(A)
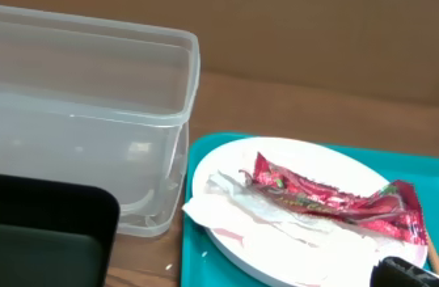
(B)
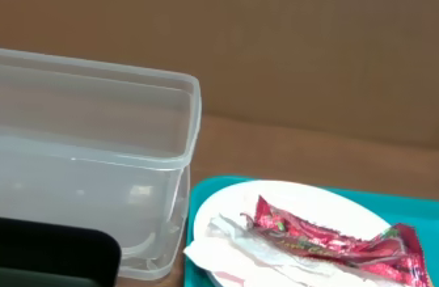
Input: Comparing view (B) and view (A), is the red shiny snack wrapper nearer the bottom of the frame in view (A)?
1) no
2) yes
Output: 1) no
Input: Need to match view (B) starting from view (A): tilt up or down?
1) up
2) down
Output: 1) up
